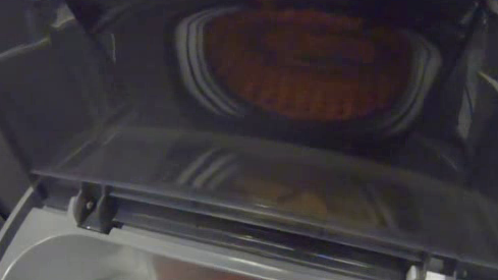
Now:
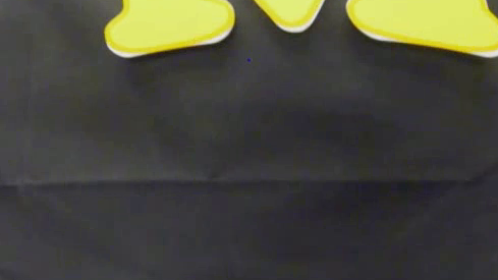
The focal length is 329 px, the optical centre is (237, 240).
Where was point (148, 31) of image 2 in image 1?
out of view
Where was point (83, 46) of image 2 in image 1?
out of view
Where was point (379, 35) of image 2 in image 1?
out of view
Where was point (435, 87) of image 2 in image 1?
out of view
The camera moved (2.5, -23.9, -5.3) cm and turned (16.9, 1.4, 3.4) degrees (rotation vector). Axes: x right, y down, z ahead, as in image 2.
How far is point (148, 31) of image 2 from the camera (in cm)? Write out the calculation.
Same point in image 1: out of view, so can't triangulate
Depth by eye ≈ 23.4 cm
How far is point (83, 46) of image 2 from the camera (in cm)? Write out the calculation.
Same point in image 1: out of view, so can't triangulate
Depth by eye ≈ 25.0 cm
